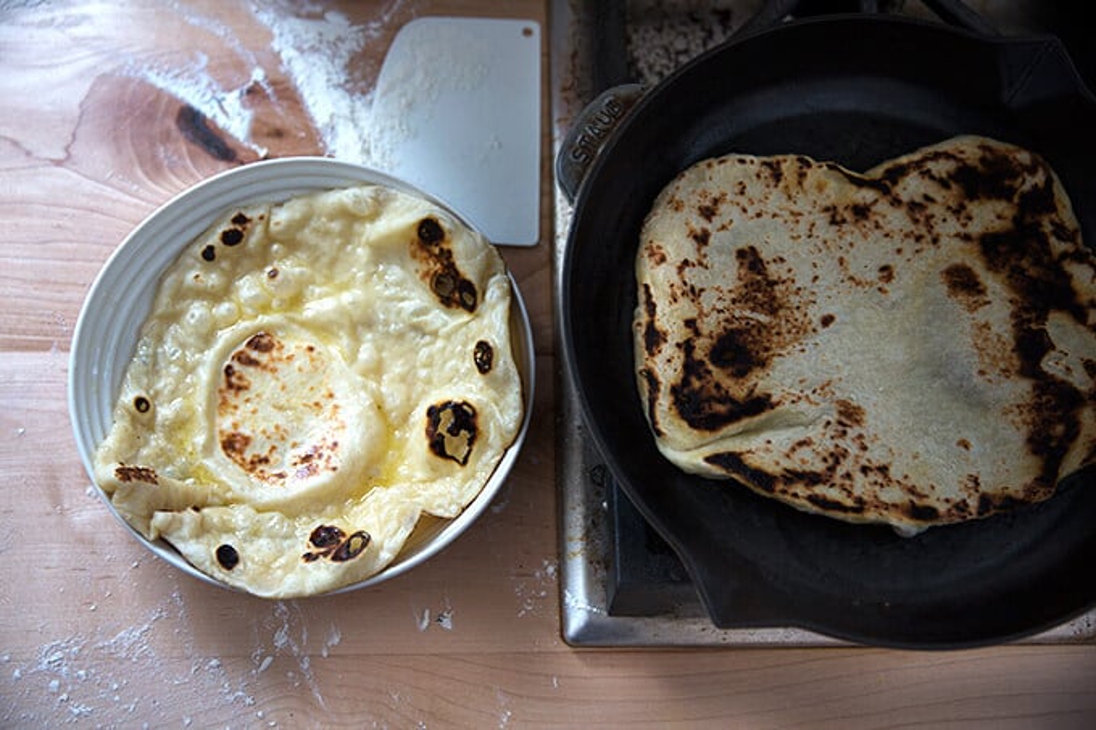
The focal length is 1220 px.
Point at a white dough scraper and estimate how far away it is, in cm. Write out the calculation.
Pixel: (466, 120)
Edges: (434, 16), (505, 244)
Apparent size = √((505 − 434)² + (244 − 16)²) = 239 px
Real size ≈ 13.8 cm
Depth = focal length × real size / apparent size = 1220 × 13.8 / 239 = 70.4 cm
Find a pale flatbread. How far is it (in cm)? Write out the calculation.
Pixel: (872, 331)
Edges: (637, 308), (1095, 353)
Apparent size = √((1095 − 637)² + (353 − 308)²) = 460 px
Real size ≈ 20.9 cm
Depth = focal length × real size / apparent size = 1220 × 20.9 / 460 = 55.4 cm
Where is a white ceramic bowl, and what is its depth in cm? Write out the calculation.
Pixel: (139, 290)
Edges: (107, 265), (516, 458)
Apparent size = √((516 − 107)² + (458 − 265)²) = 452 px
Real size ≈ 22.5 cm
Depth = focal length × real size / apparent size = 1220 × 22.5 / 452 = 60.7 cm
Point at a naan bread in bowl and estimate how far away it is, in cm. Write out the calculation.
Pixel: (316, 390)
Edges: (149, 539), (484, 239)
Apparent size = √((484 − 149)² + (539 − 239)²) = 450 px
Real size ≈ 22.1 cm
Depth = focal length × real size / apparent size = 1220 × 22.1 / 450 = 59.9 cm
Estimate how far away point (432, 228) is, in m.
0.602
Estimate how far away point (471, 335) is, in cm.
59.6
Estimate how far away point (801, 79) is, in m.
0.590
